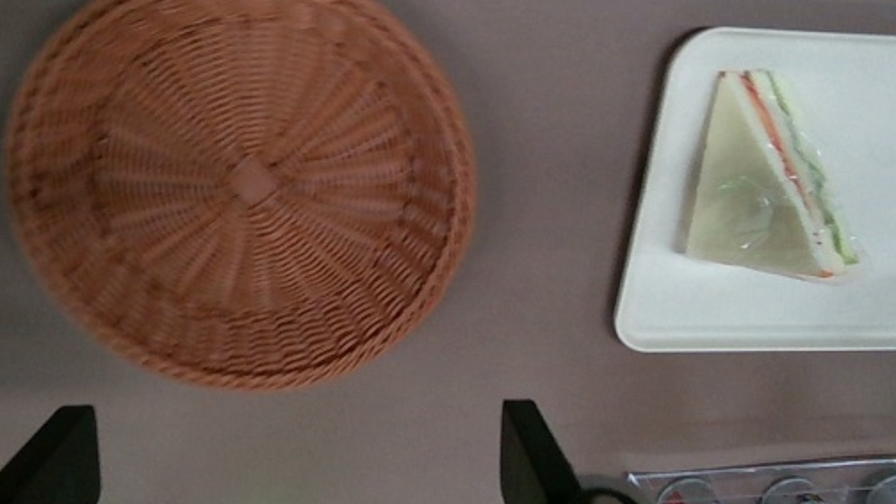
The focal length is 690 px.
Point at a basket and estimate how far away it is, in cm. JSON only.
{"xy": [243, 155], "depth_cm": 46.8}
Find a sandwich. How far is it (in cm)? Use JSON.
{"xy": [765, 214], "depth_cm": 50.8}
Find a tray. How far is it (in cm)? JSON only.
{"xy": [875, 93], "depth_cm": 50.6}
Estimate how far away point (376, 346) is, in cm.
48.6
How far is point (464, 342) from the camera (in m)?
0.561
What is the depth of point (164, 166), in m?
0.468
